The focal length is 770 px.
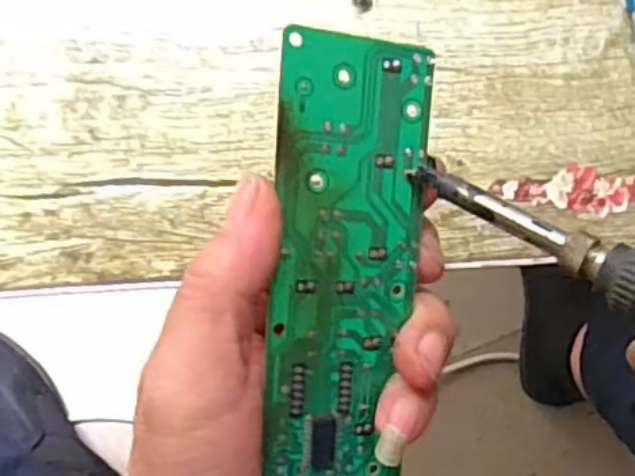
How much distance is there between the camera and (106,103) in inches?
12.95

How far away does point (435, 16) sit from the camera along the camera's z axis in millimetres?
326

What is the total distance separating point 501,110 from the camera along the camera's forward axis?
0.323 meters

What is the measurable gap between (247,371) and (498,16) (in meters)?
0.191

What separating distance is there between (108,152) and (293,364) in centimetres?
13.9

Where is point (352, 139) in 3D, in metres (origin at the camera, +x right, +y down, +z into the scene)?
(0.012, -0.028, 0.231)

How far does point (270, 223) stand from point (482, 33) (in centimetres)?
15.6

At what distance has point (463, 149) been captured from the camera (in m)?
0.323

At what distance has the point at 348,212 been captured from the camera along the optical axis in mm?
234

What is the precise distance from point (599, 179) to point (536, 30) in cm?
6.8

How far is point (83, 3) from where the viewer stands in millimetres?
334

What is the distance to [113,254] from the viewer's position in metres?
0.326

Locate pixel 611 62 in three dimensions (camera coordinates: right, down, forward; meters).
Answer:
(0.127, -0.075, 0.322)

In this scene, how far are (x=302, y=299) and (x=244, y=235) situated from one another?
0.028 meters

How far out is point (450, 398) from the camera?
2.564 ft

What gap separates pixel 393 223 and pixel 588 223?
12.2cm

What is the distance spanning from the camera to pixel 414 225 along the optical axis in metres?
0.240

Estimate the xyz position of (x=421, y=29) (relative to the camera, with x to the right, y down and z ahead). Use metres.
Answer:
(0.045, -0.086, 0.326)
